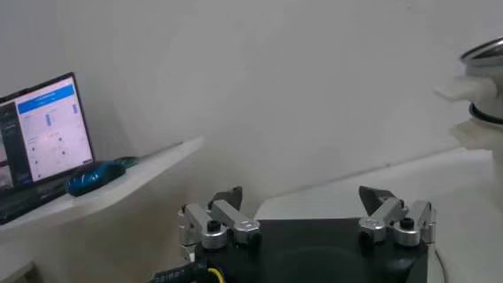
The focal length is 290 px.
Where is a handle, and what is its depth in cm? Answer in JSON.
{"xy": [476, 137], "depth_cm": 33.1}
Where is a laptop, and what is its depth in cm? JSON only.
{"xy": [46, 147], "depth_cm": 74.4}
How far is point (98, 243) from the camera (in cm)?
88.4
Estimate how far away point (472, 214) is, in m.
0.414
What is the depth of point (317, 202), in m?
0.624
